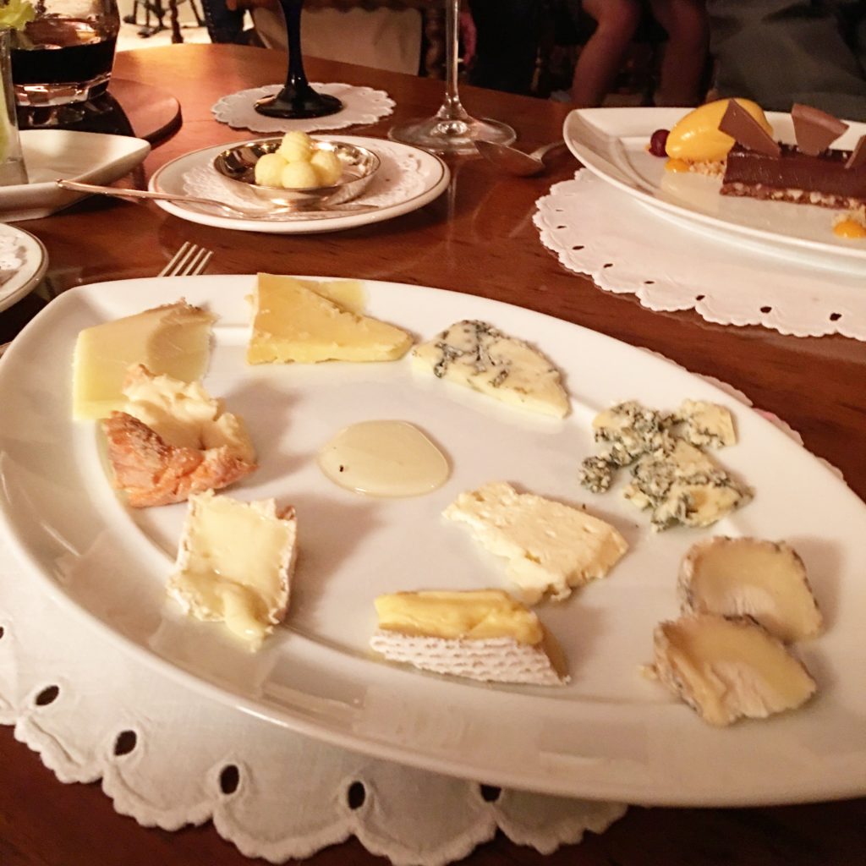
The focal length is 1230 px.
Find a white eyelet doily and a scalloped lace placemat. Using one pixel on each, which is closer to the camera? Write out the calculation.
White eyelet doily: at (377, 194), depth ≈ 64.1 cm
Scalloped lace placemat: at (349, 114), depth ≈ 78.8 cm
Comparison: 64.1 < 78.8
Closer: white eyelet doily
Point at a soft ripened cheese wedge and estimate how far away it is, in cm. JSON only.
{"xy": [468, 637], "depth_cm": 39.8}
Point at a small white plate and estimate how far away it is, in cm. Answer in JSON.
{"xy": [384, 192], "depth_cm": 64.2}
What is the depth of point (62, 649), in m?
0.409
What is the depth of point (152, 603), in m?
0.410
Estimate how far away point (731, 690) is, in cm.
38.4
